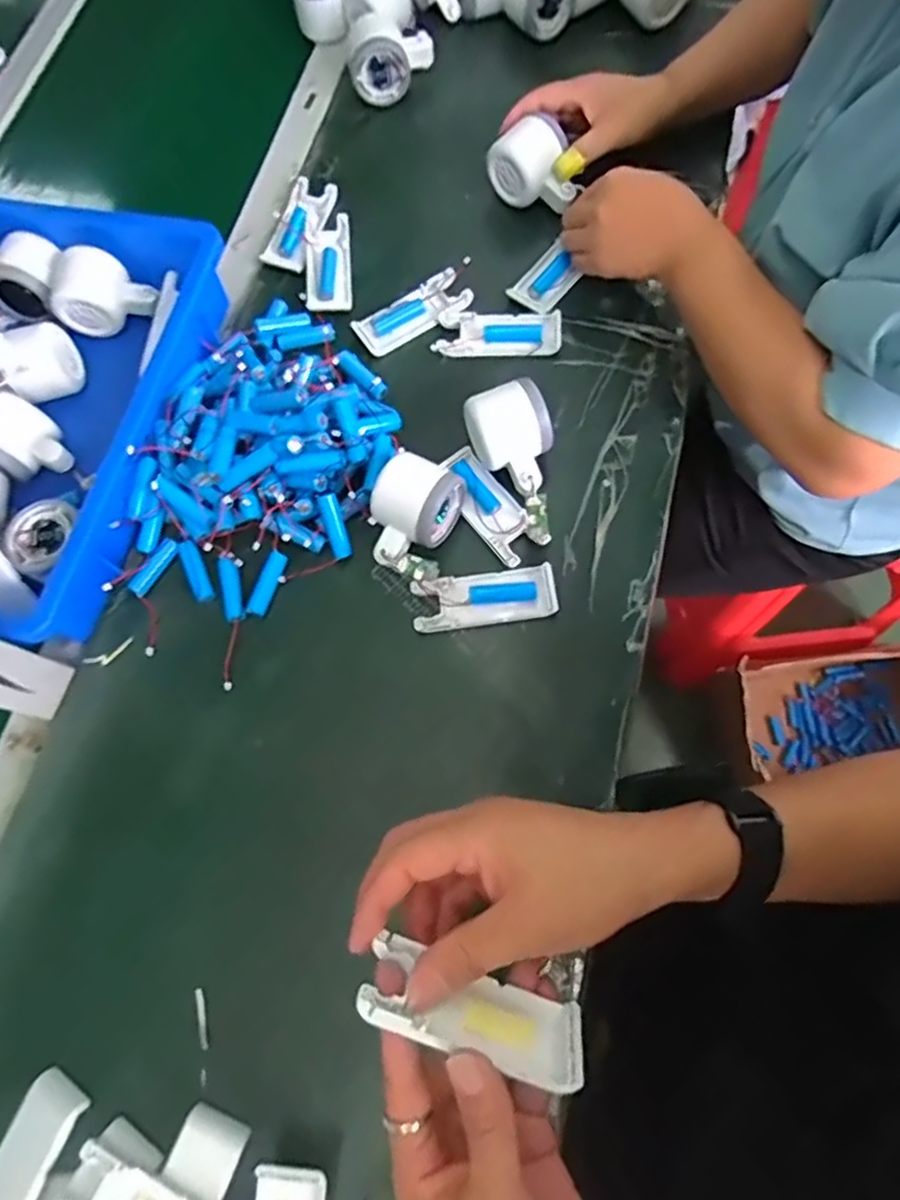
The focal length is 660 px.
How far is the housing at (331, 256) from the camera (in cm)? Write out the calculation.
Edge pixels: (338, 212), (340, 312)
Physical size: about 9.0 cm
Apparent size = sqrt((340 - 338)^2 + (312 - 212)^2) = 100 px
Distance from the camera = focal length * physical size / apparent size = 660 * 9.0 / 100 = 59.4 cm
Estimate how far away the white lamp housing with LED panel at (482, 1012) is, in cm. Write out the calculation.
Edge pixels: (359, 987), (584, 1074)
Physical size: about 11.0 cm
Apparent size = sqrt((584 - 359)^2 + (1074 - 987)^2) = 241 px
Distance from the camera = focal length * physical size / apparent size = 660 * 11.0 / 241 = 30.1 cm
